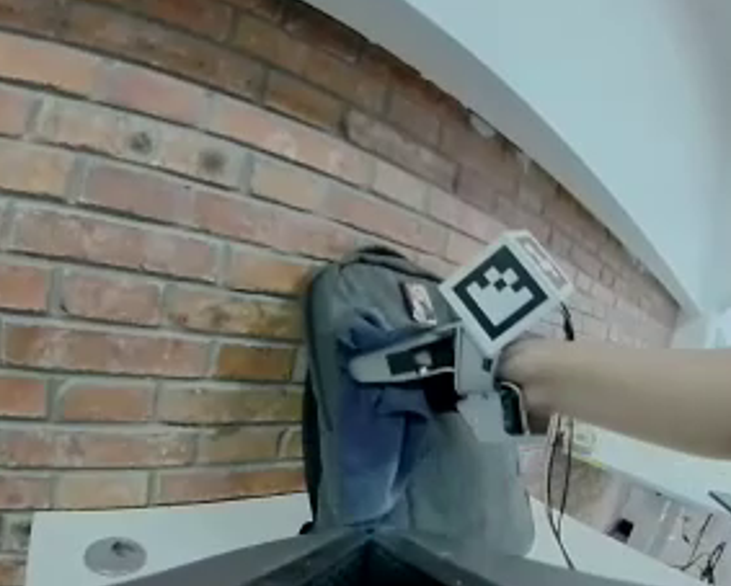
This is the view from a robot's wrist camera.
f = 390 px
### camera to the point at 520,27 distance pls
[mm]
It's roughly 528 millimeters from the lens.

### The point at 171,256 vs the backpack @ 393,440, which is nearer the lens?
the backpack @ 393,440

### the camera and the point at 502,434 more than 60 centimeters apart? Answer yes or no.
no

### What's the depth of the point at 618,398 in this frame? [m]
It's 0.260 meters away.

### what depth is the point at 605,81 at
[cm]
The depth is 71.9 centimeters.

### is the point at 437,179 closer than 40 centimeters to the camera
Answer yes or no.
no

